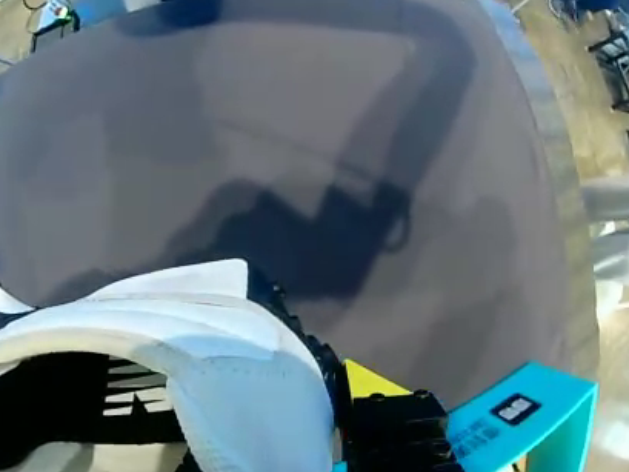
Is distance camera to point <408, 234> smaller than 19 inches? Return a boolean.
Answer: true
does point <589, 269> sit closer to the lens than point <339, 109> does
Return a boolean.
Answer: false
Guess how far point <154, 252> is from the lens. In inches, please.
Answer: Point <154, 252> sits about 12.3 inches away.
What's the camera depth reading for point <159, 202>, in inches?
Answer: Roughly 12.5 inches.
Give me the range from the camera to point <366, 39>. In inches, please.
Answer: Point <366, 39> sits about 14.9 inches away.
